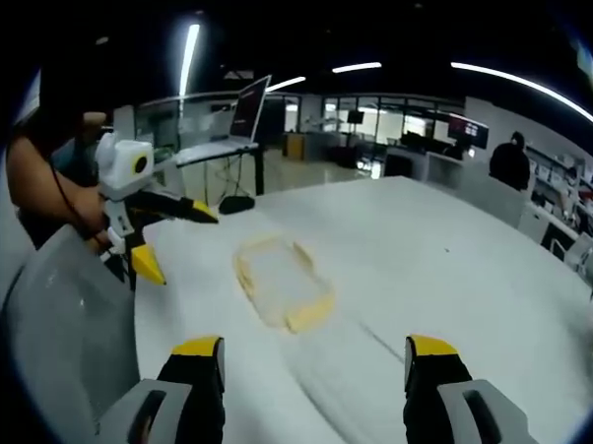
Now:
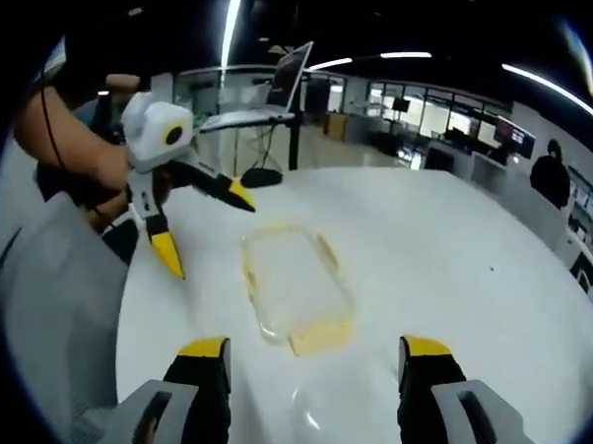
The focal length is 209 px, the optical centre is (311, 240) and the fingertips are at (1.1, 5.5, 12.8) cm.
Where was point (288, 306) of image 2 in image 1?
[279, 299]
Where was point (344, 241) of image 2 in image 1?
[318, 247]
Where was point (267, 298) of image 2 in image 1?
[260, 295]
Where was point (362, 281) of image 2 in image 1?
[335, 273]
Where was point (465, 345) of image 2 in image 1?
[441, 319]
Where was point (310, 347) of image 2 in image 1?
[304, 325]
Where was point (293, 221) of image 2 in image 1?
[270, 235]
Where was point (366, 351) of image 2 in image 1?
[350, 324]
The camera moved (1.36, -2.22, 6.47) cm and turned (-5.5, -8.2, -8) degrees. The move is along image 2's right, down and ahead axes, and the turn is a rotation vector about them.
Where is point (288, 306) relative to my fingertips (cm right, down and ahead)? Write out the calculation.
In image 1: (279, 299)
Lens distortion: small
Without the rotation = (279, 299) rotated by (5.5, 8.2, 8) degrees = (303, 274)
Shift in y = 274 - 306 = -32 px
Pixels from centre = 274 - 240 = 34 px
Depth = (focal length * move down - pixels from centre * move ahead) / shift = (209 * (-2.22) - 34 * 6.47) / (-32) = (-463.98 - 219.98) / (-32) = -683.96 / (-32) = 21.4 cm
Right of the camera ≈ -2.5 cm
Down from the camera ≈ 7.1 cm
Offset = (right, down, depth) - fingertips = (-2.5, 7.1, 21.4) - (1.1, 5.5, 12.8) = (-3.6, 1.6, 8.6) cm
Between the fingers? no
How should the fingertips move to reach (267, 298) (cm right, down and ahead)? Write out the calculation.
In image 1: (260, 295)
Lens distortion: small
Without the rotation = (260, 295) rotated by (5.5, 8.2, 8) degrees = (286, 268)
Shift in y = 268 - 298 = -30 px
Pixels from centre = 268 - 240 = 28 px
Depth = (focal length * move down - pixels from centre * move ahead) / shift = (209 * (-2.22) - 28 * 6.47) / (-30) = (-463.98 - 181.16) / (-30) = -645.14 / (-30) = 21.5 cm
Right of the camera ≈ -4.8 cm
Down from the camera ≈ 6.3 cm
Offset = (right, down, depth) - fingertips = (-4.8, 6.3, 21.5) - (1.1, 5.5, 12.8) = (-5.9, 0.8, 8.7) cm
Between the fingers? no
